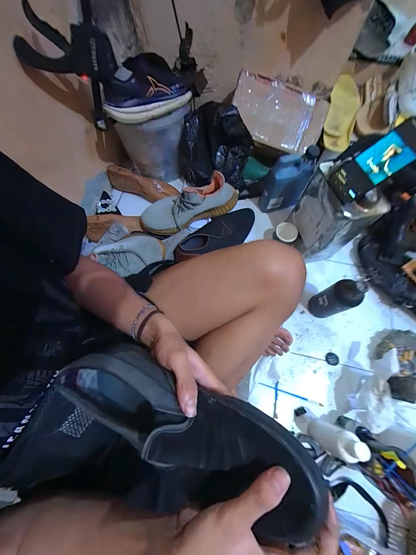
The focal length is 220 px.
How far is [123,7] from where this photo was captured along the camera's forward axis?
563 millimetres

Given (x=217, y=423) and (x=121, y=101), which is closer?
(x=217, y=423)

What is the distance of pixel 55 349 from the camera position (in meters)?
0.26

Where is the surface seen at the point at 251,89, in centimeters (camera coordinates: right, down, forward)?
(12.4, -53.5, 61.9)

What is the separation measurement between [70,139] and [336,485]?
101.4 centimetres

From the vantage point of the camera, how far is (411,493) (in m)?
0.39

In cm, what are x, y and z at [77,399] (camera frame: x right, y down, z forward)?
(-14.7, 13.7, 24.5)

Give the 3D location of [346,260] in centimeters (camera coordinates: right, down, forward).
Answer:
(43.4, -5.3, 68.1)

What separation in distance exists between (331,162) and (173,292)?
1.562 ft

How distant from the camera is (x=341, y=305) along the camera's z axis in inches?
20.38

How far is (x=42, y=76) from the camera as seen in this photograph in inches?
18.35

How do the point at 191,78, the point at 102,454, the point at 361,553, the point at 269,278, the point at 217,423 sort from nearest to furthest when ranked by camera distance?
the point at 217,423 → the point at 269,278 → the point at 102,454 → the point at 361,553 → the point at 191,78

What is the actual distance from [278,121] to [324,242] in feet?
1.25

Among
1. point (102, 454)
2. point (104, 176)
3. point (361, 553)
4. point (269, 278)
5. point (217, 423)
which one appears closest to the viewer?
point (217, 423)

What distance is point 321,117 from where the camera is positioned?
2.073 feet

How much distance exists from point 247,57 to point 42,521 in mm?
1128

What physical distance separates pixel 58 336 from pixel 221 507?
24.2 centimetres

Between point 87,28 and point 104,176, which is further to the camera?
point 104,176

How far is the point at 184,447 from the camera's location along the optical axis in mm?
207

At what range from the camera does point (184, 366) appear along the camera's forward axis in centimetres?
24.6

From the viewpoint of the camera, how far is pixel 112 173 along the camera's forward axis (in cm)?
70.9

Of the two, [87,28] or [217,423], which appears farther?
[87,28]

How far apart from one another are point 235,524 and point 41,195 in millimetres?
408
